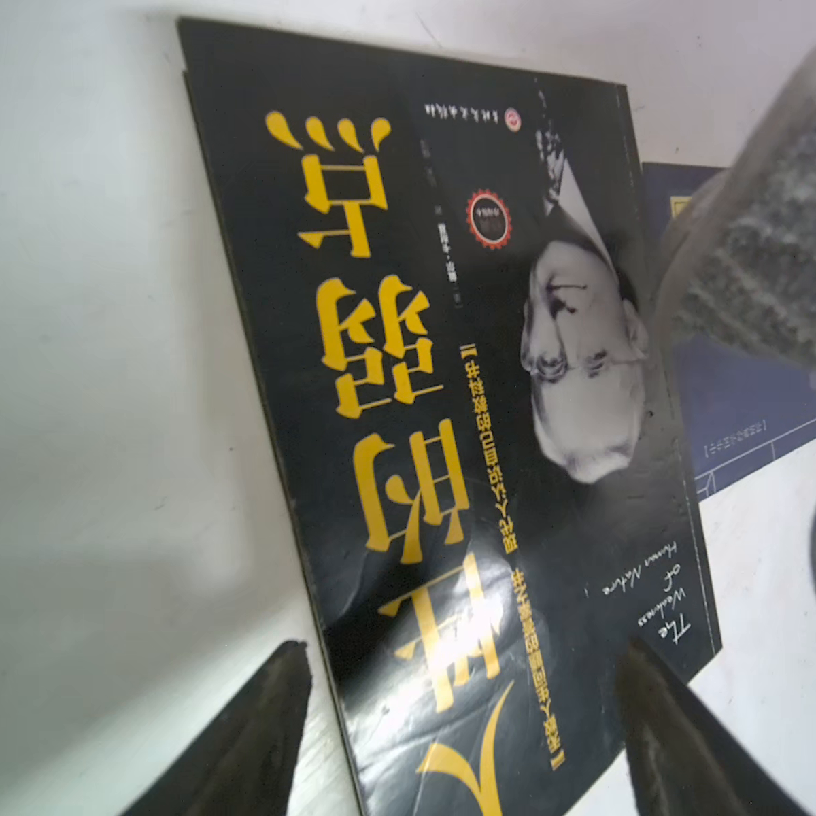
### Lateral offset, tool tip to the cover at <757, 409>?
right 13.7cm

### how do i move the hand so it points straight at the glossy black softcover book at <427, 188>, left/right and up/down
left 1.2cm and up 8.0cm

